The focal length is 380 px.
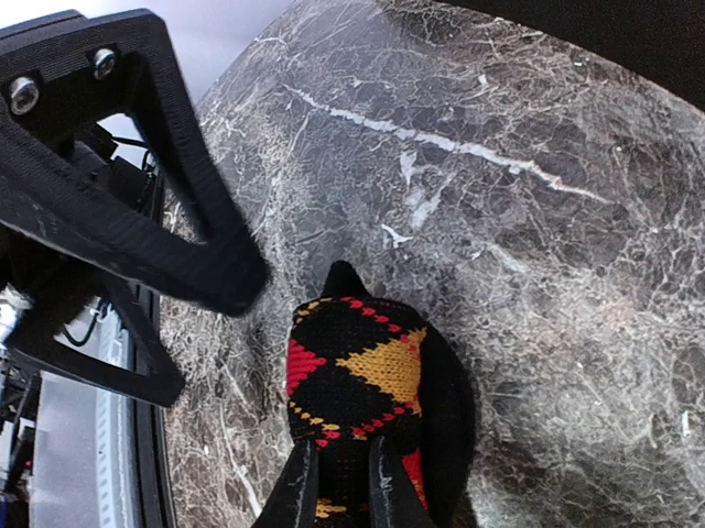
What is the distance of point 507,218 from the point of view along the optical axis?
0.391ft

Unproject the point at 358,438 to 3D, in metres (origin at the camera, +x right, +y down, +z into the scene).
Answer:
(0.004, 0.042, 0.084)

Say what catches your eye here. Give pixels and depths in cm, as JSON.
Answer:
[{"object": "argyle sock", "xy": [358, 374], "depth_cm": 8.9}]

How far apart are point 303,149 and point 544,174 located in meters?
0.151

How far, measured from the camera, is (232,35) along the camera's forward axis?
1.689 ft

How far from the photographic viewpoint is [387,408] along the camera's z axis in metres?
0.088

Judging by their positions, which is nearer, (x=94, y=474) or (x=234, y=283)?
(x=234, y=283)

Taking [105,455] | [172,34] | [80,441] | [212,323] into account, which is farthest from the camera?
[172,34]

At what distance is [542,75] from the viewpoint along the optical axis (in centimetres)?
13.2

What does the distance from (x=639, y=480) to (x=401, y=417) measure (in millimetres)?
66

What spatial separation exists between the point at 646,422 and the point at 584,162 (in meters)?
0.085

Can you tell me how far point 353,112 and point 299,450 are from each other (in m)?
0.185

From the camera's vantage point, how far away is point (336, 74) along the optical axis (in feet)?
0.810

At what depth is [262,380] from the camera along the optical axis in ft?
0.532

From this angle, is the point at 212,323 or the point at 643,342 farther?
the point at 212,323

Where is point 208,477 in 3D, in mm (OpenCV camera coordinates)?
(-66, 105, 157)

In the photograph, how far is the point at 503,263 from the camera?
0.373 ft

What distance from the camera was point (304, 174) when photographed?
0.696ft
